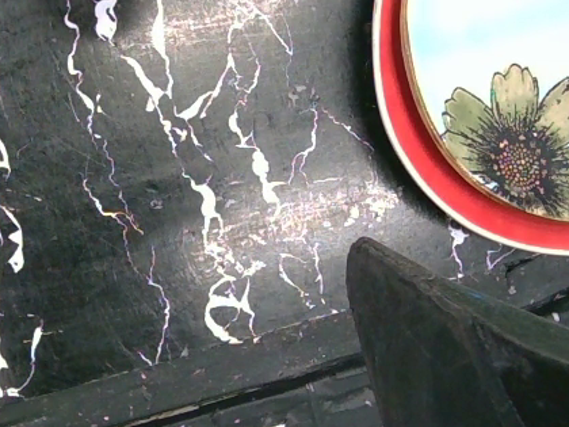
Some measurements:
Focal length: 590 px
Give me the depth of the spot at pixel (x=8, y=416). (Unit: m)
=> The depth of the spot at pixel (x=8, y=416) is 0.305 m.
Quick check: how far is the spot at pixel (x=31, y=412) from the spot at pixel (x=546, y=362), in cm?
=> In the real scene, the spot at pixel (x=31, y=412) and the spot at pixel (x=546, y=362) are separated by 29.9 cm, point to point.
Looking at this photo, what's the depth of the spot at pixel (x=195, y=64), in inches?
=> The range from the camera to the spot at pixel (x=195, y=64) is 11.8 in.
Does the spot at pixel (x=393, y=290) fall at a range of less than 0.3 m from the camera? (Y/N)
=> Y
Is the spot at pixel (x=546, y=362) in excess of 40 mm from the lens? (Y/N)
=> Y
